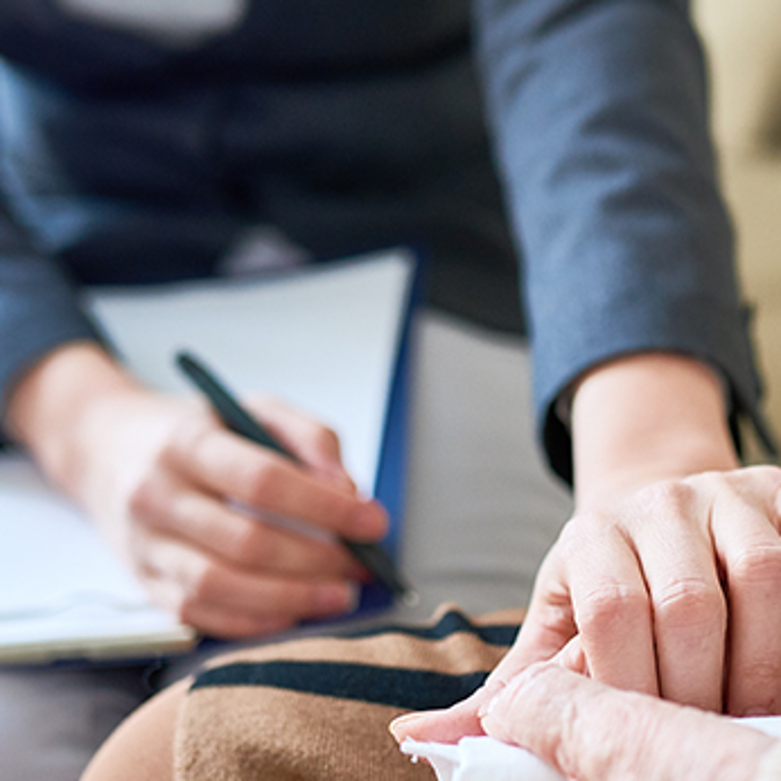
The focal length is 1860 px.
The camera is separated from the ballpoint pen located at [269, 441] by 718 millimeters.
